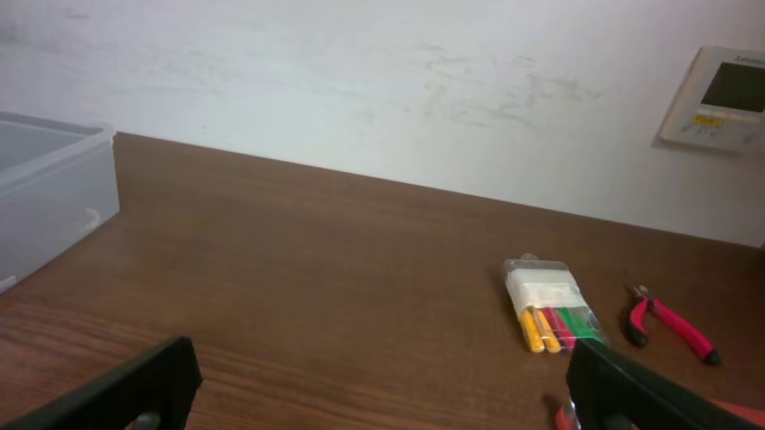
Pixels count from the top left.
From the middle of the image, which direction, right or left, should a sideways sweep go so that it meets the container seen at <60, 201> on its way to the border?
Left
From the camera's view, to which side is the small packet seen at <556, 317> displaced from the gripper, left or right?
Right
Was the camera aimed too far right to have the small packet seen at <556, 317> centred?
No
